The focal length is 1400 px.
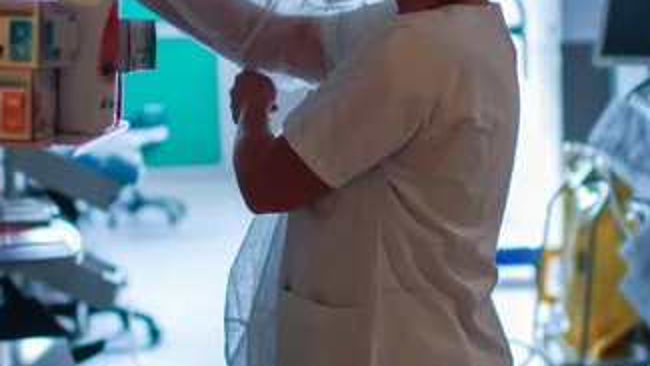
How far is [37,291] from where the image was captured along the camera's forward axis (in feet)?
20.1

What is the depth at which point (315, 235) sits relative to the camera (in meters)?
1.94

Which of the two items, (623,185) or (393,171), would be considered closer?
(393,171)

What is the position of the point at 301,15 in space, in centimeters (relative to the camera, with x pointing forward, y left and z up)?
(225, 4, 27)

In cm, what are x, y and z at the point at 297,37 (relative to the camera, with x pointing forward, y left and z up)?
(221, 4, 23)

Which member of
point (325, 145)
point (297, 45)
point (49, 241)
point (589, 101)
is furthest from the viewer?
point (589, 101)

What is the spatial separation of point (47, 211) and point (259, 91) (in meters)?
2.13

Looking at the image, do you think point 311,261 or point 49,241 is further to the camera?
point 49,241

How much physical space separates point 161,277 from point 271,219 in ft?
16.2

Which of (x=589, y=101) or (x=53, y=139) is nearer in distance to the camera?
(x=53, y=139)

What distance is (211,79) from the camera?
10.6 m

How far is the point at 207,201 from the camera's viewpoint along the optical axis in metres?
9.50

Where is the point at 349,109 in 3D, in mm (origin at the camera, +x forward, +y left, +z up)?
(1808, -31, 96)

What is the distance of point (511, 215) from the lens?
25.4 ft

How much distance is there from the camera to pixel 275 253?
2.13 meters

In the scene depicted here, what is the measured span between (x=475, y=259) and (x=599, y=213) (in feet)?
8.34

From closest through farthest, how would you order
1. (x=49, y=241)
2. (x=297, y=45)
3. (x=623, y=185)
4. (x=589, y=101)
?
1. (x=297, y=45)
2. (x=49, y=241)
3. (x=623, y=185)
4. (x=589, y=101)

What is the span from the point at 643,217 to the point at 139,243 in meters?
4.34

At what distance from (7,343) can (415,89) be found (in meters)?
3.24

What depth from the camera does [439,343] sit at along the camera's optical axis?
6.26 feet

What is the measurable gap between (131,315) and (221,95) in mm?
4963

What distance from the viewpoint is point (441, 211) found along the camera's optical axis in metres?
1.90

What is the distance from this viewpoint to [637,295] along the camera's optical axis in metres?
4.00
